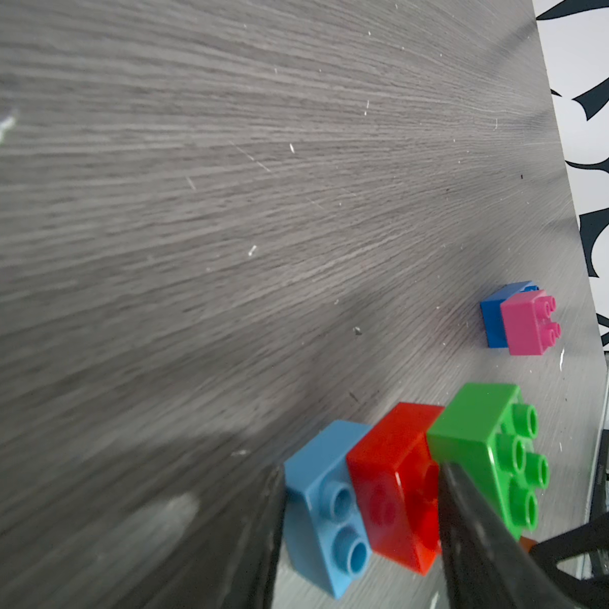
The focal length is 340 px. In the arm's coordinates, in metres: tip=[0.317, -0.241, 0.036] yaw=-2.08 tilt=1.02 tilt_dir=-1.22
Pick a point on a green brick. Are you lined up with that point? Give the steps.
Green brick: pixel (482, 434)
Going straight down, the gripper lands at: (353, 486)
Offset right in the image ≈ 0.012 m
Offset up in the image ≈ 0.015 m
Image right, in the arm's axes = (cos(yaw), sin(yaw)) = (cos(-2.08), sin(-2.08)) = (-0.487, -0.873)
Image up, in the arm's axes = (-sin(yaw), cos(yaw)) = (0.873, -0.487)
Move = offset right * image right + offset up * image up = 0.012 * (-0.487, -0.873) + 0.015 * (0.873, -0.487) = (0.007, -0.018) m
Target = tip + move = (0.317, -0.241) + (0.007, -0.018) = (0.324, -0.259) m
Length of the move = sqrt(0.007^2 + (-0.018)^2) = 0.019 m
Lined up (within 0.02 m)? 0.019 < 0.02, so yes
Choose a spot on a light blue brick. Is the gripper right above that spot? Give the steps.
Light blue brick: pixel (326, 540)
Going straight down, the gripper lands at: (353, 486)
Offset right in the image ≈ -0.014 m
Offset up in the image ≈ -0.008 m
Image right, in the arm's axes = (cos(yaw), sin(yaw)) = (cos(-2.08), sin(-2.08)) = (-0.487, -0.873)
Image up, in the arm's axes = (-sin(yaw), cos(yaw)) = (0.873, -0.487)
Move = offset right * image right + offset up * image up = -0.014 * (-0.487, -0.873) + (-0.008) * (0.873, -0.487) = (0.000, 0.016) m
Target = tip + move = (0.317, -0.241) + (0.000, 0.016) = (0.317, -0.225) m
Length of the move = sqrt(0.000^2 + 0.016^2) = 0.016 m
Lined up (within 0.02 m)? 0.016 < 0.02, so yes
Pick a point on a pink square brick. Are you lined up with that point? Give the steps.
Pink square brick: pixel (533, 333)
Going straight down, the gripper lands at: (353, 486)
Offset right in the image ≈ 0.147 m
Offset up in the image ≈ 0.052 m
Image right, in the arm's axes = (cos(yaw), sin(yaw)) = (cos(-2.08), sin(-2.08)) = (-0.487, -0.873)
Image up, in the arm's axes = (-sin(yaw), cos(yaw)) = (0.873, -0.487)
Move = offset right * image right + offset up * image up = 0.147 * (-0.487, -0.873) + 0.052 * (0.873, -0.487) = (-0.026, -0.154) m
Target = tip + move = (0.317, -0.241) + (-0.026, -0.154) = (0.291, -0.395) m
Length of the move = sqrt((-0.026)^2 + (-0.154)^2) = 0.156 m
Lined up (within 0.02 m)? 0.156 >= 0.02, so no
